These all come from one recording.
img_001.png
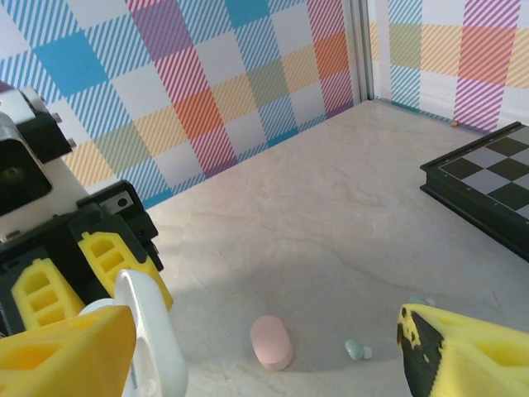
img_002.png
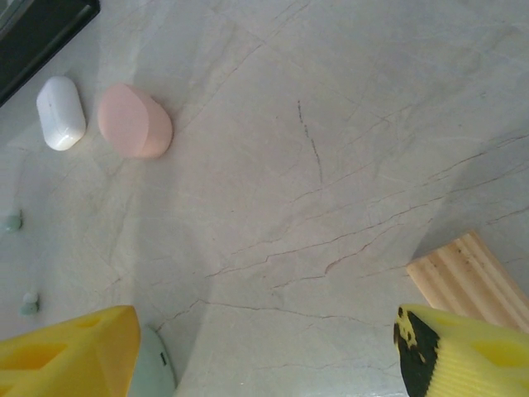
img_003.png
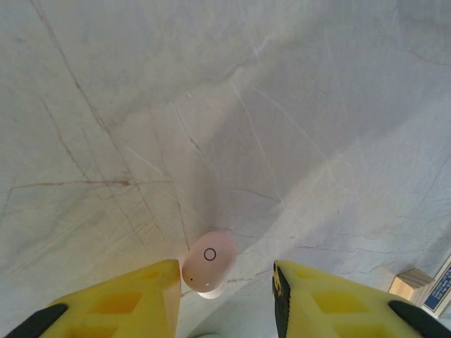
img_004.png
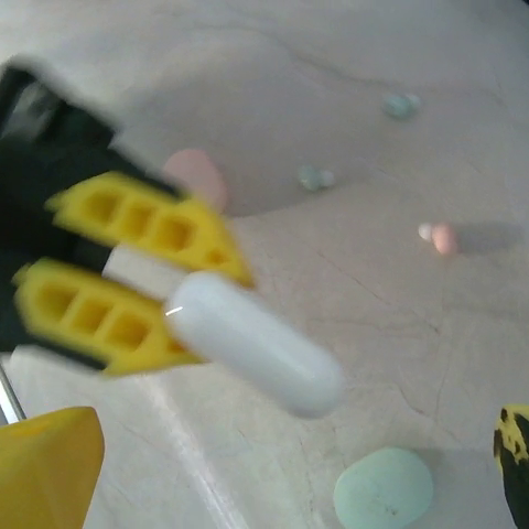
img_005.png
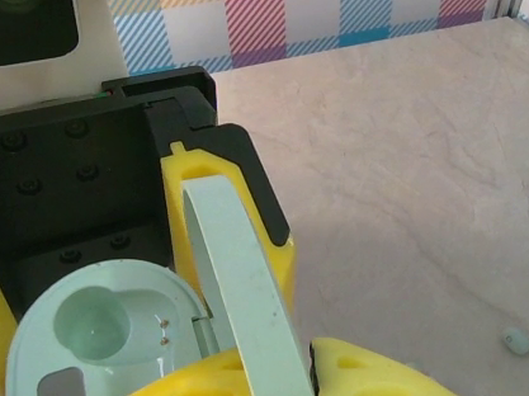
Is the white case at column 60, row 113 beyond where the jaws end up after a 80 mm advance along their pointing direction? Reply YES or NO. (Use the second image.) YES.
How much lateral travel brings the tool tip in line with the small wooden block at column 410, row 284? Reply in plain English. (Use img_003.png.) Looks like 134 mm right.
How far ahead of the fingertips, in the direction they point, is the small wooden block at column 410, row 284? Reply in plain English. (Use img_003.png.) Close to 74 mm.
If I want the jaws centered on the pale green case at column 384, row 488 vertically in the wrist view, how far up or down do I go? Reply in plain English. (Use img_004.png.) Shift 151 mm down to line up.
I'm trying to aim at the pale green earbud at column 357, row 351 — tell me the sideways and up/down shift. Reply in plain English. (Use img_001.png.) Move 98 mm right and 215 mm down.
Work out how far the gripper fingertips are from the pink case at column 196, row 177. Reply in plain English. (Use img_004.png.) Something like 270 mm.
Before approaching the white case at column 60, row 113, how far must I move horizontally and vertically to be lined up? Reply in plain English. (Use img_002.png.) Translate 165 mm left and 20 mm up.
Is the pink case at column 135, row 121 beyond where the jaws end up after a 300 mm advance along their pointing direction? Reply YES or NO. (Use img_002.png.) NO.
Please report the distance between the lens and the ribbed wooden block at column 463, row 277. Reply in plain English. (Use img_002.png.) Close to 123 mm.
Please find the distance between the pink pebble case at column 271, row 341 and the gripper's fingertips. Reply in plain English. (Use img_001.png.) Looks like 289 mm.
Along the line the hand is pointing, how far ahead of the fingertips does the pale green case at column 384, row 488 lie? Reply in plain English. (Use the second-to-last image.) 97 mm more.
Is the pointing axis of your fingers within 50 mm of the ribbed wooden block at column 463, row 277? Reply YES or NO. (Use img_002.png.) NO.
